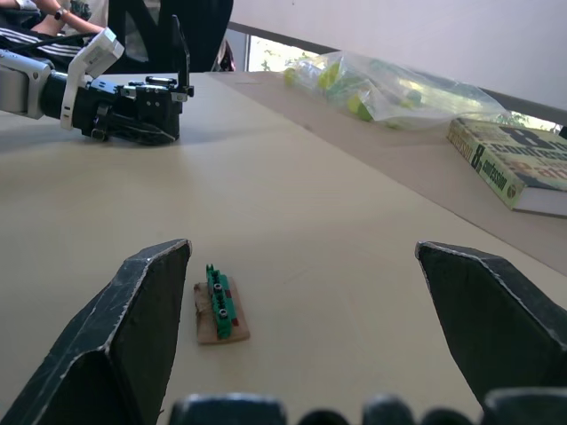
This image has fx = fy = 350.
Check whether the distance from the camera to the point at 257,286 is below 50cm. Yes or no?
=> yes
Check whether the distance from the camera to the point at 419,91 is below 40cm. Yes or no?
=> no
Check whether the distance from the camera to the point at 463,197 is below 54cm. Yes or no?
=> yes
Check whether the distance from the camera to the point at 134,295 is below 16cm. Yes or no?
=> yes
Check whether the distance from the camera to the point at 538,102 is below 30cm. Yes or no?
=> no
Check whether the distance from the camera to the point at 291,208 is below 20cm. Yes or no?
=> no
